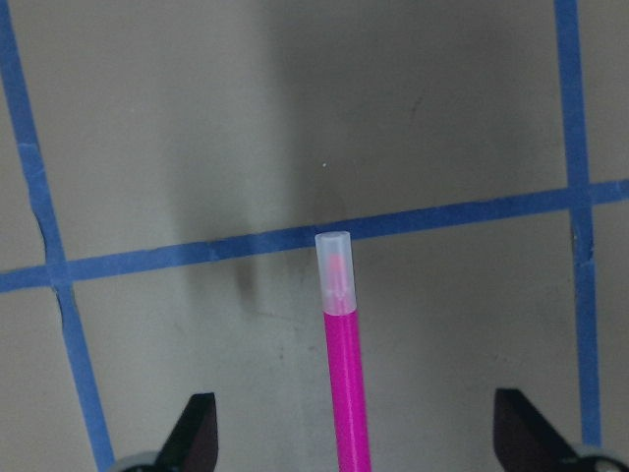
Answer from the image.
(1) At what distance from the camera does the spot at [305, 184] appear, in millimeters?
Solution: 206 mm
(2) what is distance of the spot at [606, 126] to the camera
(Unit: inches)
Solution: 8.0 in
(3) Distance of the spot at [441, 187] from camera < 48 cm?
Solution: yep
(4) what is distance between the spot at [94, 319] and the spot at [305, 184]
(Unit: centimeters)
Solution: 11.8 cm
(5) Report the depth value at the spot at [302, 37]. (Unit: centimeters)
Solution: 19.6 cm
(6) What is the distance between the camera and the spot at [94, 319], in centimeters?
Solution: 21.5 cm
